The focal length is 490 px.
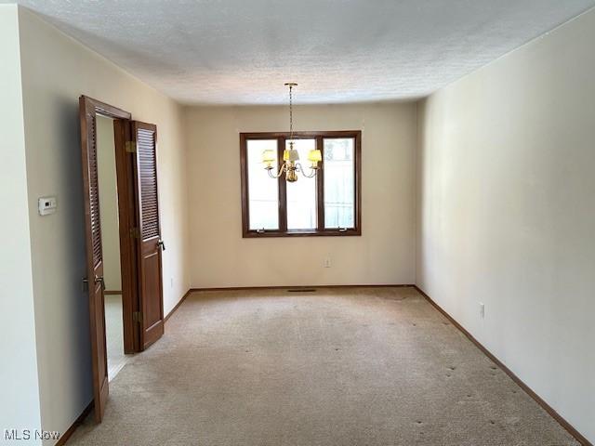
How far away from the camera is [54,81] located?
293 cm

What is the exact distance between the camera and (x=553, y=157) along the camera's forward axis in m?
3.14

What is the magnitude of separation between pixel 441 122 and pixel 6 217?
4400mm

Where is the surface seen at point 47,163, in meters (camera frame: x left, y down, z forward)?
(1.45, -0.35, 2.82)

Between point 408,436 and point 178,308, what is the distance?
143 inches

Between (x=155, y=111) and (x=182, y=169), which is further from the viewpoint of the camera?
(x=182, y=169)

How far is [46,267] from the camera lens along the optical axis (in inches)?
110

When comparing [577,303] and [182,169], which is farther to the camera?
[182,169]

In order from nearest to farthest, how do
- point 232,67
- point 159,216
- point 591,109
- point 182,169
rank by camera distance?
point 591,109, point 232,67, point 159,216, point 182,169

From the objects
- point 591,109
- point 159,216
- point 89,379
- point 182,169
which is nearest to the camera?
point 591,109

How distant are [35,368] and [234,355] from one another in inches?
74.8

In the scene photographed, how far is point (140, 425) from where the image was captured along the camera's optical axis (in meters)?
3.12

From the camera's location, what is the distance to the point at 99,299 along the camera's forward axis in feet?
10.8

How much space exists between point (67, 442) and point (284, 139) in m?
4.57

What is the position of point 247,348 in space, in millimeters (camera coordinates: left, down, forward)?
(457, 1158, 4473)

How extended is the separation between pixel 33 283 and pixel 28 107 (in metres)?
0.96

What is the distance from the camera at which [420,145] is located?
6.33 metres

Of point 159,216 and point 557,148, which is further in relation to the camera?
point 159,216

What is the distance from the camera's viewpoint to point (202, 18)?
276cm

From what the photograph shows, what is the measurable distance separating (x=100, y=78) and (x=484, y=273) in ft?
11.6

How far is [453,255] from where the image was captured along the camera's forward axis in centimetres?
514

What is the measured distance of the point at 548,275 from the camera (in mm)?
3236

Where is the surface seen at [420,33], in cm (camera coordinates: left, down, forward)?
(-80, -123, 315)
